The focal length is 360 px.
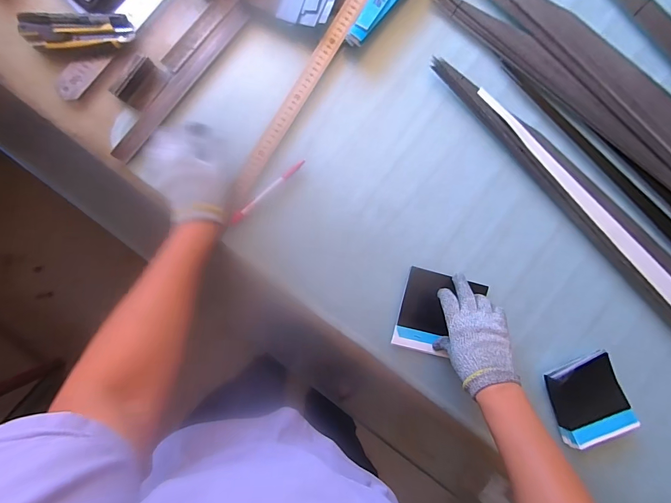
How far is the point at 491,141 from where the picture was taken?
1.849ft

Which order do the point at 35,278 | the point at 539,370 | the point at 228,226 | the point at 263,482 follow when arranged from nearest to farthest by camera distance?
the point at 263,482
the point at 228,226
the point at 539,370
the point at 35,278

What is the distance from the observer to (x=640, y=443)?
63.3 centimetres

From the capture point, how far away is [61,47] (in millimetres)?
501

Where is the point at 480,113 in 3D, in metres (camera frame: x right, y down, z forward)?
(0.226, -0.217, 0.562)

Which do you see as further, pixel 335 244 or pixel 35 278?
pixel 35 278

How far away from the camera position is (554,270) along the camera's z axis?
0.589m

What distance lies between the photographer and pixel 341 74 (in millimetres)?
565

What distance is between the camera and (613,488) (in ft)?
2.046

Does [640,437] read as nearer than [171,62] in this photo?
No

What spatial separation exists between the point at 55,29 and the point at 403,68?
50.7 centimetres

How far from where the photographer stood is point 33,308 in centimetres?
128.2

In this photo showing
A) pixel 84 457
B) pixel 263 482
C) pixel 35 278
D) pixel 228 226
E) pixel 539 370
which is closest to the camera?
pixel 84 457

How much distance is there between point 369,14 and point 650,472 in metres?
0.906

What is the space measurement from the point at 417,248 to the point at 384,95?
9.83 inches

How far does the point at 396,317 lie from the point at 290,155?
0.975ft

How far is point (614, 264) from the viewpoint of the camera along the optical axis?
23.42 inches

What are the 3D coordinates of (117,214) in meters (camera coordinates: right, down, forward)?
(-0.325, -0.055, 0.533)

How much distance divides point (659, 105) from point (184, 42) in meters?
0.761

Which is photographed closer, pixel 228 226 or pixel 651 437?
pixel 228 226

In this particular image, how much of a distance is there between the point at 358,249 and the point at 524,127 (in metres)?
0.324

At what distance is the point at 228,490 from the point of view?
247 millimetres

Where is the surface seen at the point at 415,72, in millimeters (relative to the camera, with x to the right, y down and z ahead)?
(128, -285, 572)
